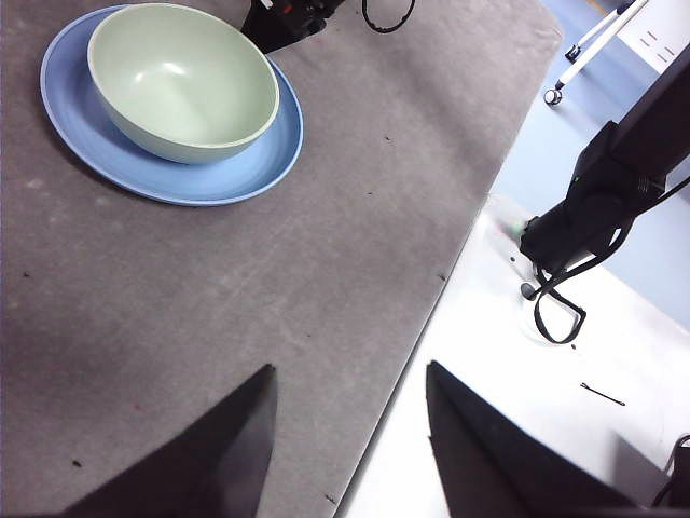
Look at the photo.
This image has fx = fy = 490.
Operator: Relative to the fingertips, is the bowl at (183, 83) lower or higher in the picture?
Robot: higher
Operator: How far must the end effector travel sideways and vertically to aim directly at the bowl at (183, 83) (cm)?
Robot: left: 15 centimeters, then up: 6 centimeters
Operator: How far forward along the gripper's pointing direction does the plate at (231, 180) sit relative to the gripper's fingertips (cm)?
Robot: 30 centimeters
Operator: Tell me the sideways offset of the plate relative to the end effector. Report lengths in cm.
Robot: left: 10 centimeters
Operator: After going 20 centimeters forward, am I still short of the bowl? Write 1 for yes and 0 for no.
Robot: 1
